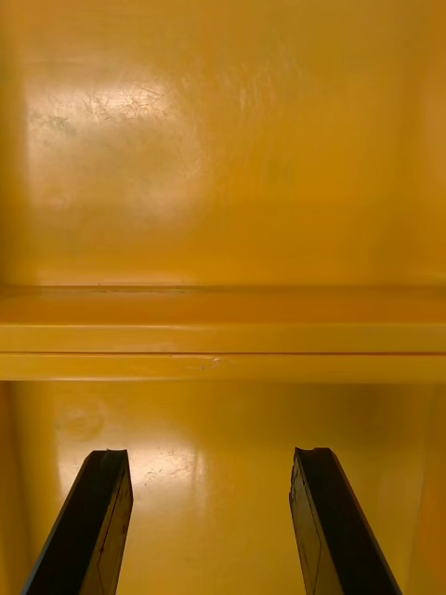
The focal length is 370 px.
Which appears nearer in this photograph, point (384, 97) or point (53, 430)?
point (384, 97)

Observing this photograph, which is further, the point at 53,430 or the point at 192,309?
the point at 53,430

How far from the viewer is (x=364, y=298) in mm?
219

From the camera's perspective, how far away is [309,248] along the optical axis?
23.3 cm

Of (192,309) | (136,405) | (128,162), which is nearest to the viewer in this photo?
(192,309)

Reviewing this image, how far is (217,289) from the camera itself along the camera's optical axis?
23.5 centimetres

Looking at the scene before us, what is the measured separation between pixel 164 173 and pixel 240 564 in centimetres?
30.1

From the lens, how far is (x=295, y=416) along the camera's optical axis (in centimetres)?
25.7

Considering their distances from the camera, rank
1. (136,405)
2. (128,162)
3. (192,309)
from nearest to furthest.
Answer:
1. (192,309)
2. (128,162)
3. (136,405)

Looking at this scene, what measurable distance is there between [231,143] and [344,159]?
69mm

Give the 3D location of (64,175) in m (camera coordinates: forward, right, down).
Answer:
(0.225, -0.093, -0.070)

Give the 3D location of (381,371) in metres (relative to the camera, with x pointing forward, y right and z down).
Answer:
(0.180, 0.083, 0.041)

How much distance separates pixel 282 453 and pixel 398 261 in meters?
0.156

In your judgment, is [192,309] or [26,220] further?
[26,220]

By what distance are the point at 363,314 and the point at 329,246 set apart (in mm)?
58

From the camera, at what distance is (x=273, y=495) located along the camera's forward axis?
27.2 centimetres

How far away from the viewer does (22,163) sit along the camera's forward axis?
0.733 feet

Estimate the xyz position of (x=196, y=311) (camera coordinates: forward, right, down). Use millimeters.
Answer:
(196, -9, 13)

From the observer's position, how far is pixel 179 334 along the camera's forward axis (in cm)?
17.9

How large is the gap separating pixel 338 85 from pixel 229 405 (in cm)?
21.5

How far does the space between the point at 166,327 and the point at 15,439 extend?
6.89 inches

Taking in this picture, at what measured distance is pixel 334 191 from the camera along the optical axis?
225 mm

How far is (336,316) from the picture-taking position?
0.187 metres
